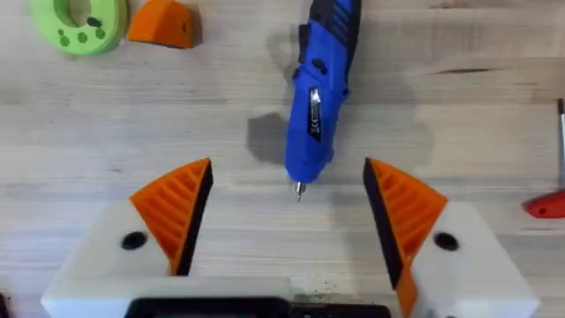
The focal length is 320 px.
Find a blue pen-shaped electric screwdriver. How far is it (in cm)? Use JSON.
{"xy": [328, 34], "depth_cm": 28.5}
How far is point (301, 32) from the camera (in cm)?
30.0
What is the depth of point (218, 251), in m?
0.391
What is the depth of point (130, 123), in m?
0.354
